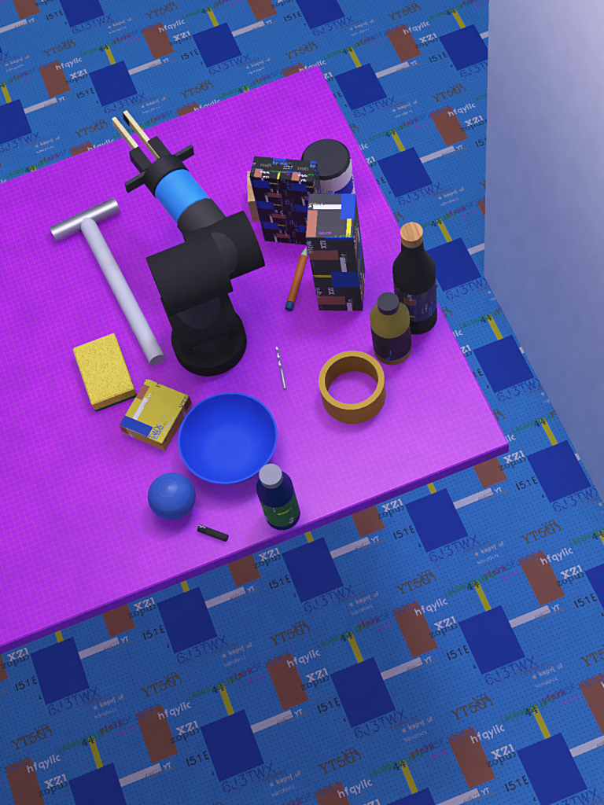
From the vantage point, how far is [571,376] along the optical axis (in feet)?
9.121

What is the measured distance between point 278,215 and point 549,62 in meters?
0.488

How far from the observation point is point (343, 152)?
2127 mm

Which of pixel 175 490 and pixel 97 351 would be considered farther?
pixel 97 351

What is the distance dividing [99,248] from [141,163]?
0.211 meters

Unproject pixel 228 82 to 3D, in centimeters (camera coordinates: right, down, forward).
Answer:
(-17.8, -77.3, 347.8)

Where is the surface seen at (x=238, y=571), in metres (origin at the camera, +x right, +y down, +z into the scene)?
(-0.129, 0.343, 2.926)

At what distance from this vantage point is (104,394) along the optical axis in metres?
2.085

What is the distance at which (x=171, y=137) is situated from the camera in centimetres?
230.9

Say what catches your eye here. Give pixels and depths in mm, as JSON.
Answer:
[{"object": "box", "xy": [284, 196], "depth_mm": 2082}, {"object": "bottle", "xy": [390, 329], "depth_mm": 1999}]

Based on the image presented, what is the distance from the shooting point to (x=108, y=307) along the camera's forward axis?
2.181m

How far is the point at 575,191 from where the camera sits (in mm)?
2322

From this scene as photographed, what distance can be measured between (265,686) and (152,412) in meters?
0.938

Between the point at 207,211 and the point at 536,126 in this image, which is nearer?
the point at 207,211

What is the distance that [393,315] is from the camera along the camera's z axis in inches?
78.24

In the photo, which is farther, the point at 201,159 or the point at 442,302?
the point at 442,302

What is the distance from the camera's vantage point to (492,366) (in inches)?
120.84

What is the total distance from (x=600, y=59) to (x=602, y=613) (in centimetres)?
121.9
